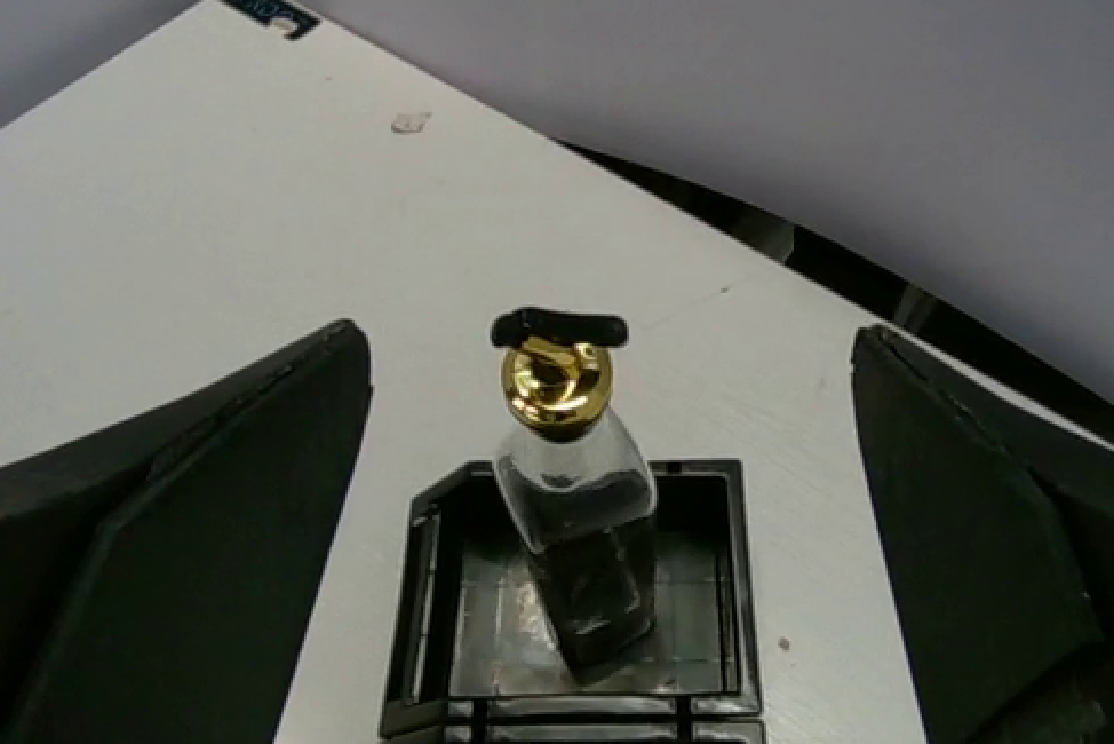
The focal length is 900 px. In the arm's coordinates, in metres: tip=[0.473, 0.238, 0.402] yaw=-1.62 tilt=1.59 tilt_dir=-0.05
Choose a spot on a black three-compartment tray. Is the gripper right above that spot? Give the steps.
Black three-compartment tray: at (481, 701)
Where the gripper would land: (630, 741)
Error right in the picture ≈ -0.066 m
Error up in the picture ≈ 0.015 m
Picture right, in the arm's axes = (cos(yaw), sin(yaw)) = (cos(-1.62), sin(-1.62)) = (-0.049, -0.999)
Picture up, in the arm's axes = (-sin(yaw), cos(yaw)) = (0.999, -0.049)
Move = error right · picture right + error up · picture up = -0.066 · (-0.049, -0.999) + 0.015 · (0.999, -0.049) = (0.018, 0.065) m
Target = tip + move = (0.473, 0.238) + (0.018, 0.065) = (0.491, 0.303) m
Distance to move = √(0.018² + 0.065²) = 0.067 m
Lined up (within 0.02 m)? 0.067 ≥ 0.02, so no
